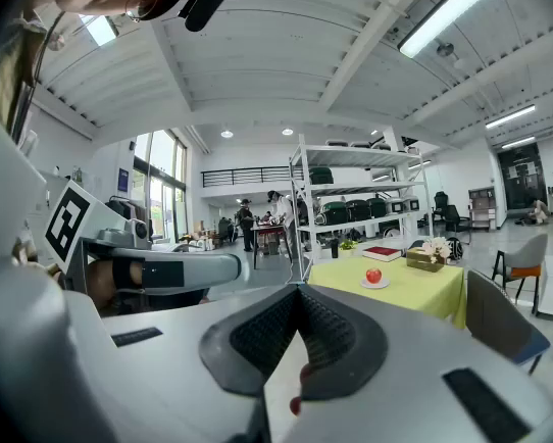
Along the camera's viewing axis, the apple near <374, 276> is 0.7 meters out.
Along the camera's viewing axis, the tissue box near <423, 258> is 0.6 meters out.
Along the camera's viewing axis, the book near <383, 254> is 1.0 meters out.
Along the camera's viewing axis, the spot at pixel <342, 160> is 1.9 meters out.
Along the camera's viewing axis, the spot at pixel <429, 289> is 0.5 meters out.
